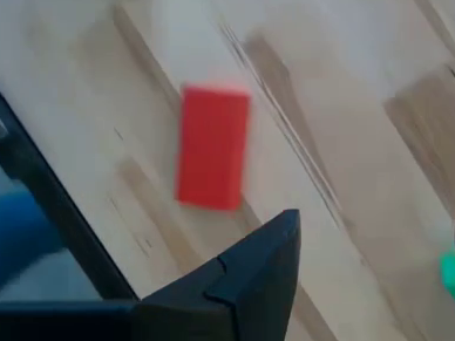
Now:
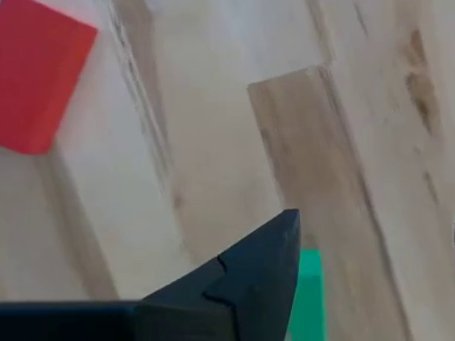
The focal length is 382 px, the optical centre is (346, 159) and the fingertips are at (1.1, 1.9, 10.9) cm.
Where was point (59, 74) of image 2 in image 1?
[233, 141]
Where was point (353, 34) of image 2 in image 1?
out of view
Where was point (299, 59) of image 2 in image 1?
[424, 61]
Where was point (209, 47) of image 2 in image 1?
[339, 79]
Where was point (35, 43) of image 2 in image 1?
[212, 122]
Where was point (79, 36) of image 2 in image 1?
[239, 106]
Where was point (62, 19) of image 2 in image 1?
[225, 97]
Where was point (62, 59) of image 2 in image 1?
[232, 128]
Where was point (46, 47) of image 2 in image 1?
[219, 122]
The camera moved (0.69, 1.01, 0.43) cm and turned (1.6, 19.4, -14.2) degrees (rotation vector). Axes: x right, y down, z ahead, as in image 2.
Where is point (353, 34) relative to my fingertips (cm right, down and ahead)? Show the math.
Same point in image 1: out of view, so can't triangulate
Estimated depth ~ 18.4 cm
Right of the camera = (x - centre x) * depth / focal length = (353 - 346) * 18.4 / 382 = 0.3 cm
Down from the camera = (y - centre y) * depth / focal length = (34 - 159) * 18.4 / 382 = -6.0 cm
From the fingertips = (right, down, depth) - fingertips = (0.3, -6.0, 18.4) - (1.1, 1.9, 10.9) = (-0.8, -7.9, 7.5) cm
Would the fingertips close on that exact spot? no
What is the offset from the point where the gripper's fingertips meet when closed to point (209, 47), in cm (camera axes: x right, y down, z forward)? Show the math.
Same point in image 1: (339, 79)
Lens distortion: small
Corrected for the turn = (339, 79) rotated by (-1.6, -19.4, 14.2) degrees = (226, 70)
Shift in y = 70 - 47 = 23 px
Pixels from centre = 70 - 159 = -89 px
Depth = (focal length * move down - pixels from centre * move ahead) / shift = (382 * 1.01 - (-89) * 0.43) / 23 = (385.82 - (-38.27)) / 23 = 424.09 / 23 = 18.4 cm
Right of the camera = (x - centre x) * depth / focal length = (209 - 346) * 18.4 / 382 = -6.6 cm
Down from the camera = (y - centre y) * depth / focal length = (47 - 159) * 18.4 / 382 = -5.4 cm
From the fingertips = (right, down, depth) - fingertips = (-6.6, -5.4, 18.4) - (1.1, 1.9, 10.9) = (-7.7, -7.3, 7.5) cm
Would the fingertips close on that exact spot? no
